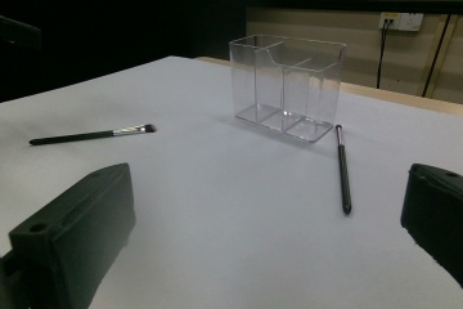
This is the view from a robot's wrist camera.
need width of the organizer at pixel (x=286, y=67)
13.0 centimeters

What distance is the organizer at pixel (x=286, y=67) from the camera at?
29.9 centimeters

